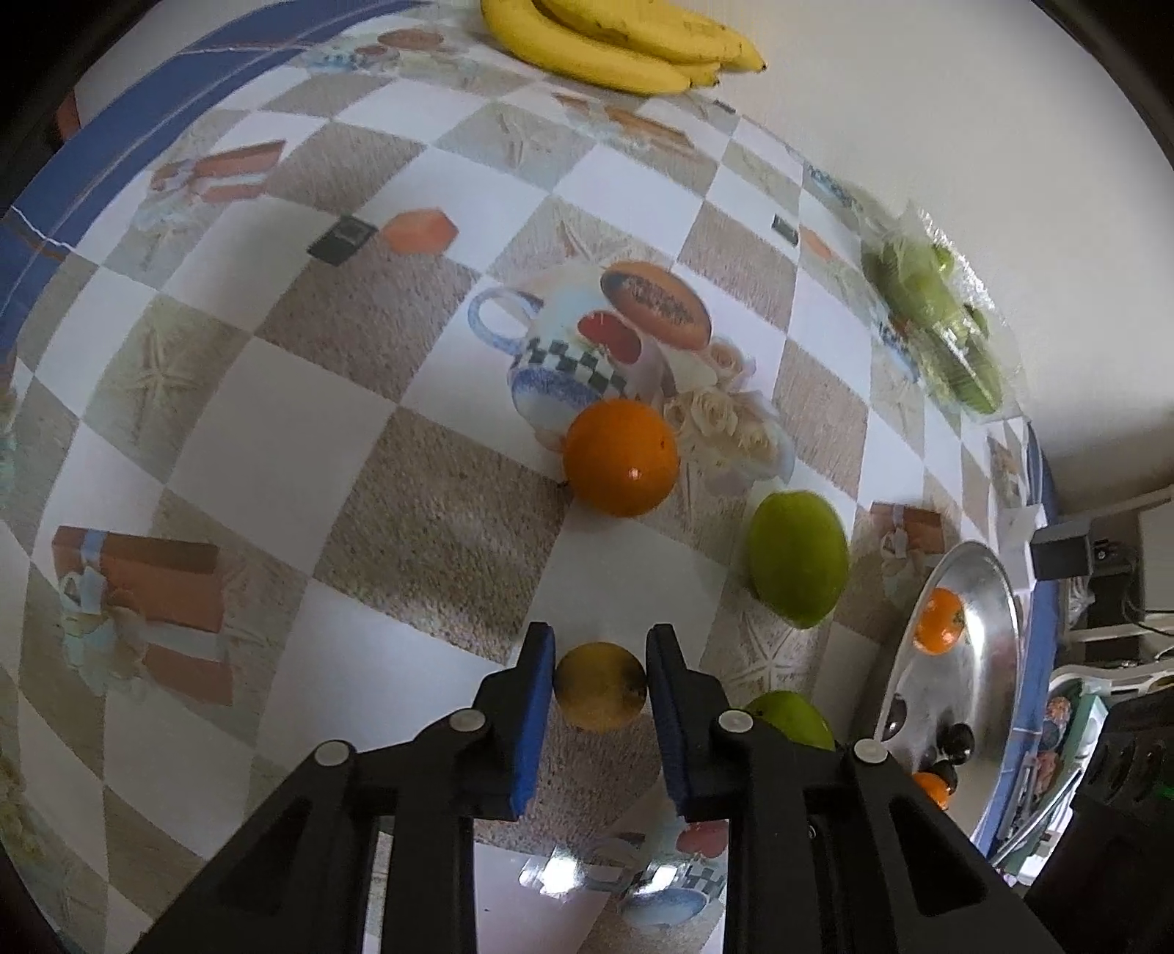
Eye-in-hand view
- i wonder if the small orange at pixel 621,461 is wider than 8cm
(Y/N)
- N
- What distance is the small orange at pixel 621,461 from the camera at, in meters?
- 0.127m
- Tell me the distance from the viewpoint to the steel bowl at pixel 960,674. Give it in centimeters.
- 22.8cm
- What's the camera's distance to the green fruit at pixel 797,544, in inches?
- 5.6in
